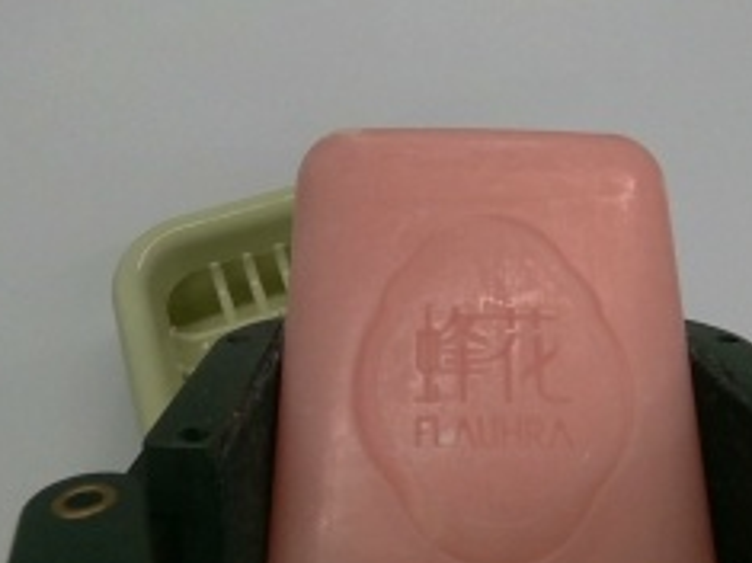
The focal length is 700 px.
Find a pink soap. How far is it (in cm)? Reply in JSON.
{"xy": [491, 561], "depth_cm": 7.3}
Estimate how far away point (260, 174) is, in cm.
22.6
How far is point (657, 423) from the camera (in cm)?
7.9
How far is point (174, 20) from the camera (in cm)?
25.8
